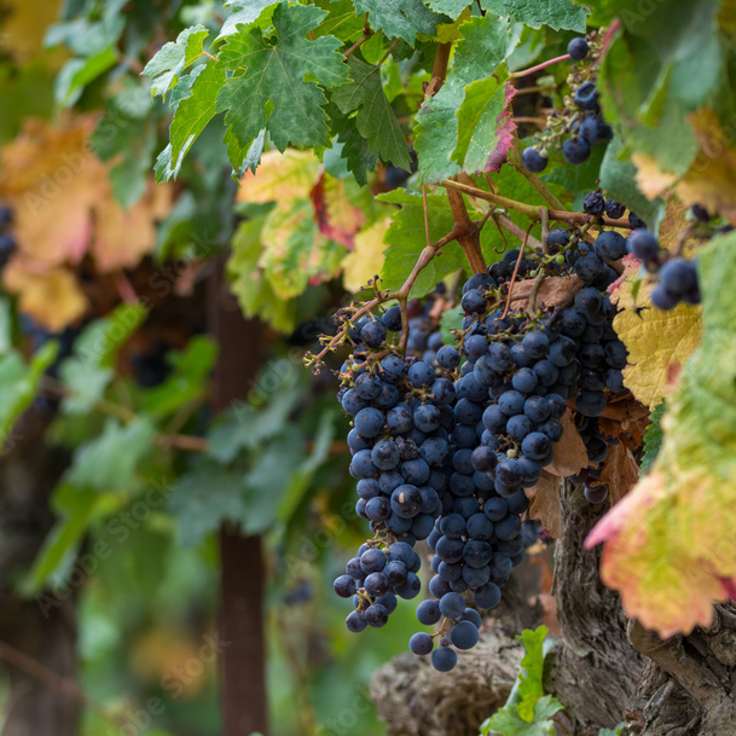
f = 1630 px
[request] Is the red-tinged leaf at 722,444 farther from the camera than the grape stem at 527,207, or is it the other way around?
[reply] the grape stem
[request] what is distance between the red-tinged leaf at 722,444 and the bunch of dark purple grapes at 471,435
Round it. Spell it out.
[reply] fourteen centimetres
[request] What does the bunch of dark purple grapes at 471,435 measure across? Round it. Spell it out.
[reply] twelve centimetres
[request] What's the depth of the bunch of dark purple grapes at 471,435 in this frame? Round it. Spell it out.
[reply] sixty-seven centimetres
